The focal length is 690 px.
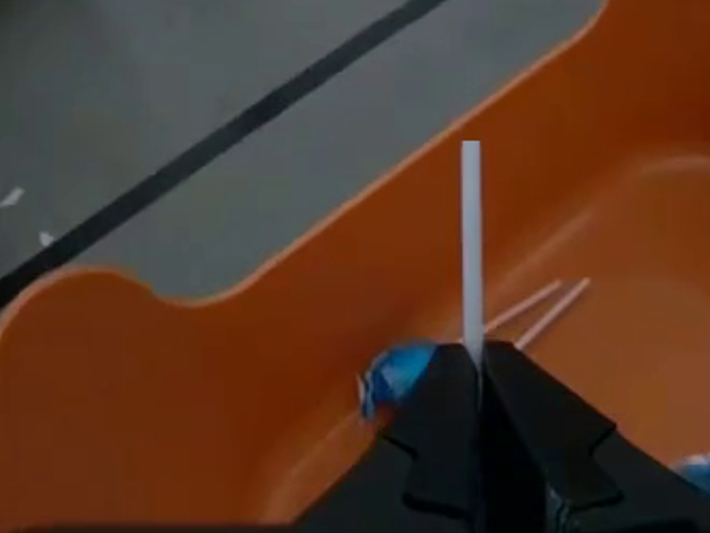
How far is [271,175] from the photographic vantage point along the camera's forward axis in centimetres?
146.5

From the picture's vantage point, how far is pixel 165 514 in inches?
7.17

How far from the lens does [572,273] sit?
0.26 meters

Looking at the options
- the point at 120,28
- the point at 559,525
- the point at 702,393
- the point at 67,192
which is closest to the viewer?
the point at 559,525

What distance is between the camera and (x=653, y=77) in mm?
245

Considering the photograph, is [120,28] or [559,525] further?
[120,28]

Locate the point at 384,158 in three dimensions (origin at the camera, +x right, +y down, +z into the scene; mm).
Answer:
(64, -224, 1434)

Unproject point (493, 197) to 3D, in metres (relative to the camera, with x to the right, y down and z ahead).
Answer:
(0.049, -0.024, 0.239)

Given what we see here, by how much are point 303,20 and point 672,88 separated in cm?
160.0

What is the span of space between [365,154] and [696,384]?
1260mm

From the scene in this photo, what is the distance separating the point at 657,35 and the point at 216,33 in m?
1.68

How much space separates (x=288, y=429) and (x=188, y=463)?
0.04 meters

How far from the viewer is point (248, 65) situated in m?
1.68

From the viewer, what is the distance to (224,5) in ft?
6.01

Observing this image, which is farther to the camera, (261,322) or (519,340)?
(519,340)

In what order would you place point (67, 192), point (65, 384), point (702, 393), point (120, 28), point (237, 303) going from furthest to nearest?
point (120, 28) → point (67, 192) → point (702, 393) → point (237, 303) → point (65, 384)

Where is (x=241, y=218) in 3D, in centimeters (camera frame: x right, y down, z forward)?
(-22.7, -9.7, 141.8)

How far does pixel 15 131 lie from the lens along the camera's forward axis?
1.70 meters

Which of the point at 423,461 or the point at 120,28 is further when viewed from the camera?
the point at 120,28

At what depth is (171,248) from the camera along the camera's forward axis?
1.41 m

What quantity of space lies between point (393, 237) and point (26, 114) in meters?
1.75

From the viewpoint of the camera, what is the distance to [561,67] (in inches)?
8.87

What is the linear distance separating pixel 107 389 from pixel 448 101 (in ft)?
4.62
